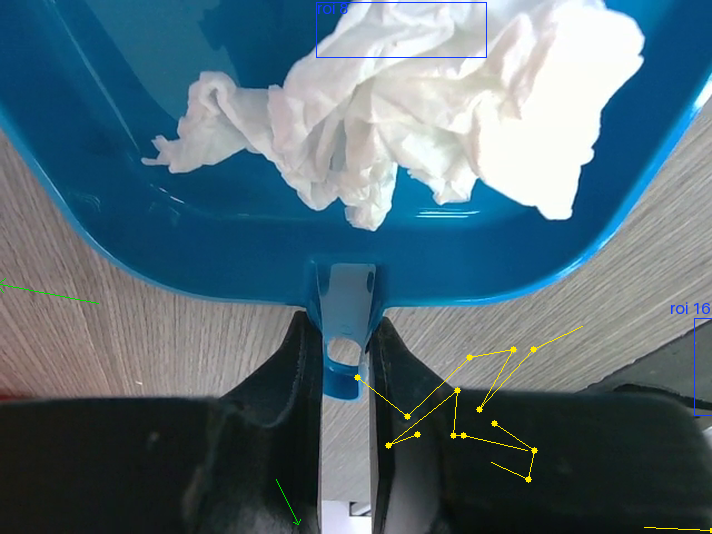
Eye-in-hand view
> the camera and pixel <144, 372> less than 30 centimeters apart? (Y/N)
Y
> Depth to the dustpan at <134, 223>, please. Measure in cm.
10.3 centimeters.
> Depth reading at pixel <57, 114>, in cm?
Around 8.2 centimeters.
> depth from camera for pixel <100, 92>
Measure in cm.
Estimated at 9.1 centimeters.
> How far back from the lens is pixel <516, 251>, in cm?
The depth is 10.8 centimeters.
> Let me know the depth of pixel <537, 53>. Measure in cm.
Close to 6.8 centimeters.
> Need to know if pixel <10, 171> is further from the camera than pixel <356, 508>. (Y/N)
N
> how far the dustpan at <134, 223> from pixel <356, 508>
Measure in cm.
Somewhere around 51.1 centimeters.
